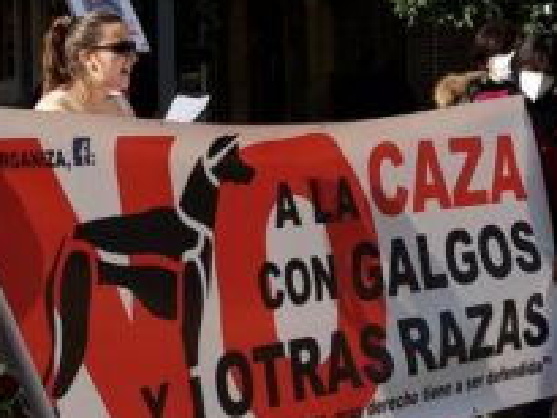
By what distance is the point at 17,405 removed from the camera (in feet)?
28.1

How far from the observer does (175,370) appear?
592cm

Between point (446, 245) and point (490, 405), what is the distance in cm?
56

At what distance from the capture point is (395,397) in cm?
657

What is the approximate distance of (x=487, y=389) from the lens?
6.92 m

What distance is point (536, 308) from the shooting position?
282 inches

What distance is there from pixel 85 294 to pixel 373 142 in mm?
1345

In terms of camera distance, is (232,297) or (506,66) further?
(506,66)

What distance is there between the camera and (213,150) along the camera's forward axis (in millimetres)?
6251

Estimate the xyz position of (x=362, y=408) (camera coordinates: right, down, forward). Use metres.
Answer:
(0.26, 0.62, 6.47)

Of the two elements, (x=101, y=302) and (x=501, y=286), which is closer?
(x=101, y=302)

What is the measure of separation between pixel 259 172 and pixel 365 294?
0.55 meters

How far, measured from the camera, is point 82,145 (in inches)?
232

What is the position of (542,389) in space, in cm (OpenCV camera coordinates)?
(91, 62, 713)

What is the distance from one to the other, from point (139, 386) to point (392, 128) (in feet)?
4.82

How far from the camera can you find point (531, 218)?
7270mm

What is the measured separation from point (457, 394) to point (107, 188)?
1.52 m

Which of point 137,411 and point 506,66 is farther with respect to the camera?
point 506,66

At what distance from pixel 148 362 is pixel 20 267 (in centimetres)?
47

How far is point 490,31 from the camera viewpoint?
8303mm

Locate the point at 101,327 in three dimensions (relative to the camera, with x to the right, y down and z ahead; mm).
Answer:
(-485, 325, 5797)
